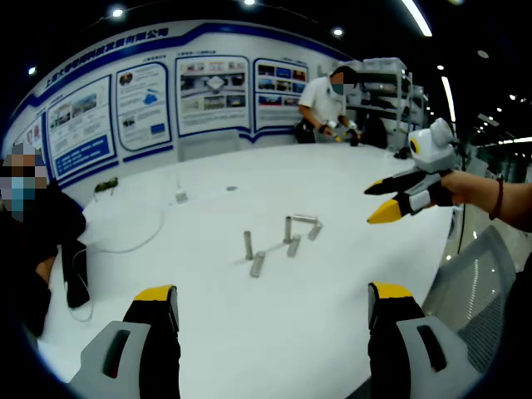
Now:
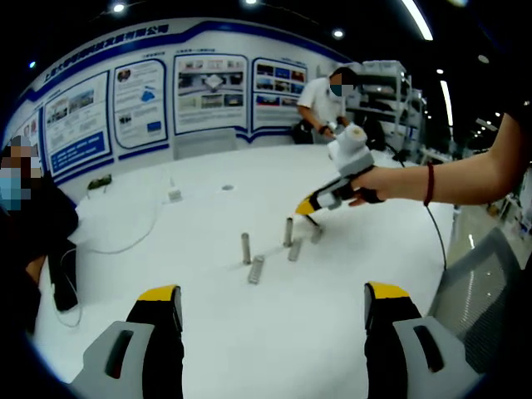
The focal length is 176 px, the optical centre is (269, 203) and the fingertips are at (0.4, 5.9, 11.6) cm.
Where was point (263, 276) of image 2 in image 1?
[264, 271]
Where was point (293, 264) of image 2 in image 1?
[292, 260]
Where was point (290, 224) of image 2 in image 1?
[289, 222]
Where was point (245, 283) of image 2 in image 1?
[247, 278]
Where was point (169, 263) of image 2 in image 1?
[176, 261]
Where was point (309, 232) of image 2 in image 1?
[307, 229]
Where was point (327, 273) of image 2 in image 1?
[324, 267]
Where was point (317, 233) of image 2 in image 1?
[315, 230]
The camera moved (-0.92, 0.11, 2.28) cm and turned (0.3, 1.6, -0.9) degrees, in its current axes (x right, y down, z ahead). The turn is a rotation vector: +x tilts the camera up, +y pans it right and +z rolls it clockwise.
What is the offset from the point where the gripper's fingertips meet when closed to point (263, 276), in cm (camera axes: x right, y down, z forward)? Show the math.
Same point in image 1: (264, 271)
Lens distortion: small
With the camera's turn undone = (264, 271) rotated by (-0.3, -1.6, 0.9) degrees = (258, 272)
Disparity in x = 258 - 263 = -5 px, too small to triangulate
Depth: about 26.0 cm
Right of the camera: about -1.0 cm
Down from the camera: about 11.4 cm
From the fingertips = (right, down, depth) - fingertips = (-1.0, 11.4, 26.0) - (0.4, 5.9, 11.6) = (-1.4, 5.5, 14.4) cm
Between the fingers? no
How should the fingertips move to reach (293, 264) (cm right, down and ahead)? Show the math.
Same point in image 1: (292, 260)
Lens distortion: small
With the camera's turn undone = (292, 260) rotated by (-0.3, -1.6, 0.9) degrees = (286, 261)
Disparity in x = 286 - 293 = -7 px, too small to triangulate
Depth: about 28.2 cm
Right of the camera: about 3.9 cm
Down from the camera: about 10.3 cm
From the fingertips = (right, down, depth) - fingertips = (3.9, 10.3, 28.2) - (0.4, 5.9, 11.6) = (3.5, 4.4, 16.6) cm
Between the fingers? no
